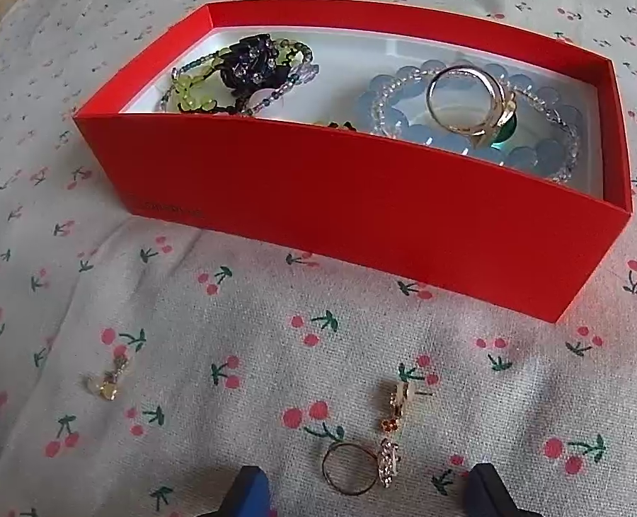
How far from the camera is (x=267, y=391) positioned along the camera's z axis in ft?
0.410

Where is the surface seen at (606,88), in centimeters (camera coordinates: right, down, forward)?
(9.6, -6.7, 12.2)

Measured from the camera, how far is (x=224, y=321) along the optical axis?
0.140 m

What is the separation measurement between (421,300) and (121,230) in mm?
124

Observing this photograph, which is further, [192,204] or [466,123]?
[192,204]

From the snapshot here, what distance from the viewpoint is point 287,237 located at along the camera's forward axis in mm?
149

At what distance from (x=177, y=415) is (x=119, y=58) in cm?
26.9

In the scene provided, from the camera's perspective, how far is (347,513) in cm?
10.1

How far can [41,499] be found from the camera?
110 millimetres

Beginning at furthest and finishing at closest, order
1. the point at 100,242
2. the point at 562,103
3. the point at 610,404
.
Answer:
the point at 100,242, the point at 562,103, the point at 610,404

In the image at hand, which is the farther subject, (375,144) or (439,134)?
(439,134)

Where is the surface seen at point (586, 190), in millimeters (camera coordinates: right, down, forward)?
(73, -23, 106)

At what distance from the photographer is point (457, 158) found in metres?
0.096

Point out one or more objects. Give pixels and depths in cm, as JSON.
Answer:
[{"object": "sparkly charm", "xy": [359, 466], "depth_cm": 10.9}, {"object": "gold earring", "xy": [399, 404], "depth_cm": 11.6}]

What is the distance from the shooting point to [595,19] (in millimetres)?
241

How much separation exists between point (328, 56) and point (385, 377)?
0.126m

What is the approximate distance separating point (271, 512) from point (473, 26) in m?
0.182

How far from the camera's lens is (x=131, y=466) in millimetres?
117
